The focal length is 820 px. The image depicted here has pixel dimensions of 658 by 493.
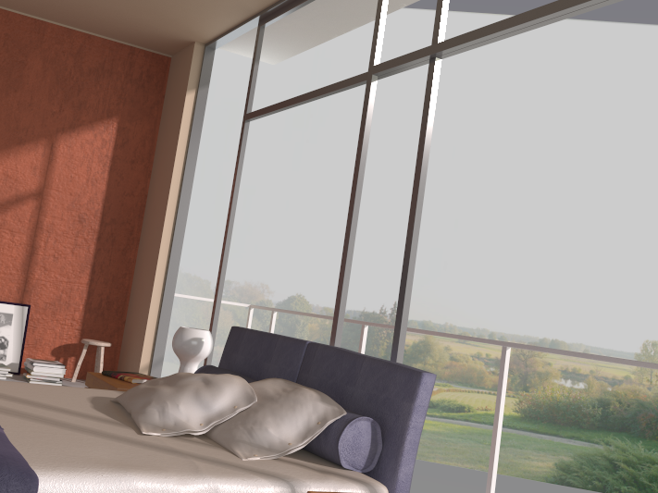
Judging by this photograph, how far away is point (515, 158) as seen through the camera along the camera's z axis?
75.5 feet

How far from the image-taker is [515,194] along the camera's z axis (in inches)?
902

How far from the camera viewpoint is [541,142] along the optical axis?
75.3 ft

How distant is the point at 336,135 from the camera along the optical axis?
23.9 m

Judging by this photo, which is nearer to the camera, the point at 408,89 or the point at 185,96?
the point at 185,96

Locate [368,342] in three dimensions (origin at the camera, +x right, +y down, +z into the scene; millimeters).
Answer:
(1101, 2672, 23101)

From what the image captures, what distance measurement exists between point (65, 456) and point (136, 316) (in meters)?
4.46

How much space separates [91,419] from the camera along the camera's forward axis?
308 centimetres

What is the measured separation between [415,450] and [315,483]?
1.43 feet

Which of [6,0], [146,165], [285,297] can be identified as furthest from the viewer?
[285,297]

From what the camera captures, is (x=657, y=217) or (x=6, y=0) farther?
(x=657, y=217)

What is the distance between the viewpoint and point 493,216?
22942 mm

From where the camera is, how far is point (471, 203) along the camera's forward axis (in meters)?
23.1

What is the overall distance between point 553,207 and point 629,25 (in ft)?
18.3

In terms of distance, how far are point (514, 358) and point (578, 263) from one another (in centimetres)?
311

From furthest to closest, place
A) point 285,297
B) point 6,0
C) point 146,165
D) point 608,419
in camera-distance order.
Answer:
point 285,297
point 608,419
point 146,165
point 6,0

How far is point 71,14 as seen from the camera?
6.42 meters

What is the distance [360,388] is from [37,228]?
4320mm

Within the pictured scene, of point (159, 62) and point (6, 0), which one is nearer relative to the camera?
point (6, 0)

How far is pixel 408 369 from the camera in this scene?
2961mm

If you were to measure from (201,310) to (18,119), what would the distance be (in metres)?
17.7

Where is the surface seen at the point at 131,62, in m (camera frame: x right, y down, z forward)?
(-1.71, -1.60, 7.01)

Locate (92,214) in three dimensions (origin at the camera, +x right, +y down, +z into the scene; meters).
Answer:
(-2.00, -0.27, 6.84)
